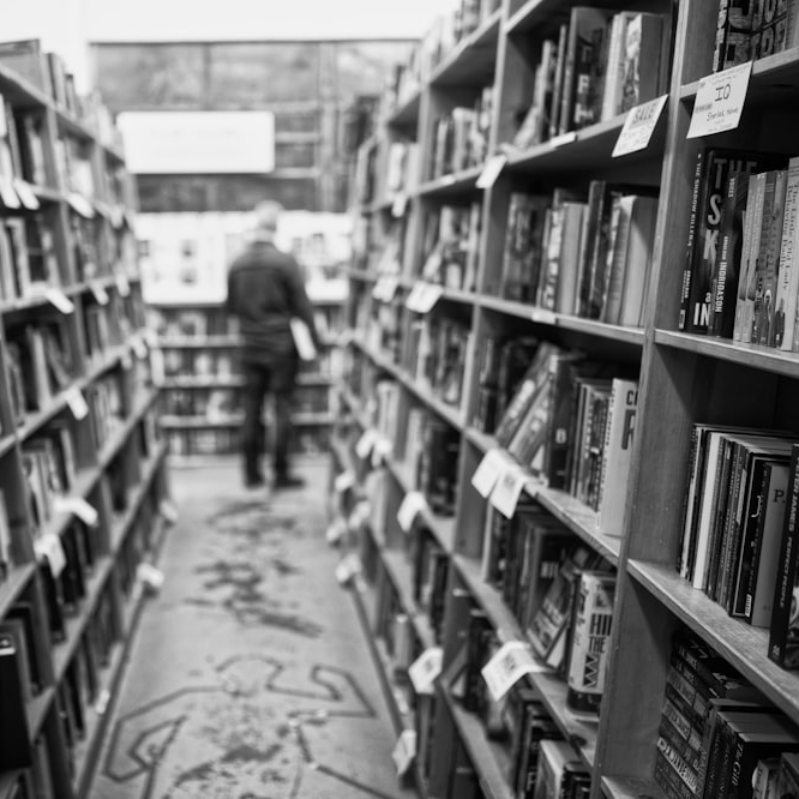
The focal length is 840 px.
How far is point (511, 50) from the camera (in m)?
1.95
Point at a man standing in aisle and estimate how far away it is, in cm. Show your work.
Pixel: (269, 340)
Edge pixels: (266, 200), (276, 486)
Size in pixels = sqrt((276 - 266)^2 + (486 - 200)^2) = 286 px
Physical size: about 155.2 cm
Distance = focal length * physical size / size in pixels = 840 * 155.2 / 286 = 455.8 cm
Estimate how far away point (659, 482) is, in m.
1.37
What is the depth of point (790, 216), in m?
1.17
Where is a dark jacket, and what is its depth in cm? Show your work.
Pixel: (268, 299)
Edge pixels: (258, 241), (277, 354)
Size in pixels = sqrt((277 - 258)^2 + (354 - 241)^2) = 115 px
Physical size: about 61.7 cm
Distance = focal length * physical size / size in pixels = 840 * 61.7 / 115 = 450.7 cm
